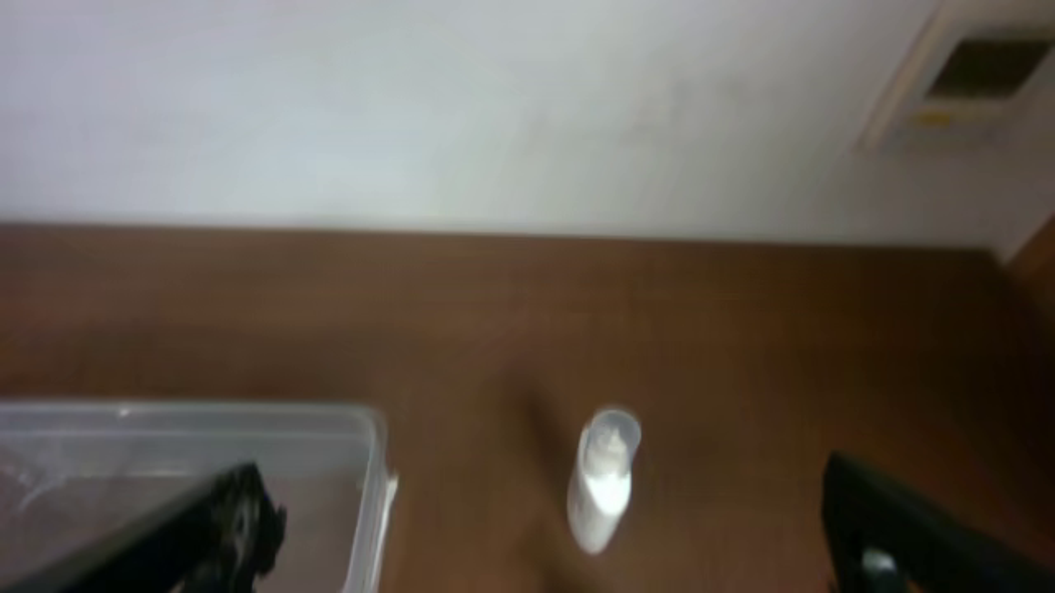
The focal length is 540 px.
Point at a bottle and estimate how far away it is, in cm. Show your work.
Pixel: (599, 491)
Endpoints: (573, 475), (630, 486)
Size in pixels = √((630 − 573)² + (486 − 475)²) = 58 px
Real size ≈ 3.6 cm
Depth = focal length × real size / size in pixels = 540 × 3.6 / 58 = 33.5 cm
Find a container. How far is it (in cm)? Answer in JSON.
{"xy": [101, 460], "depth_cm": 42.5}
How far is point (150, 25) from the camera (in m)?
0.455
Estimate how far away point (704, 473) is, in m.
0.445
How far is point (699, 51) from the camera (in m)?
0.468
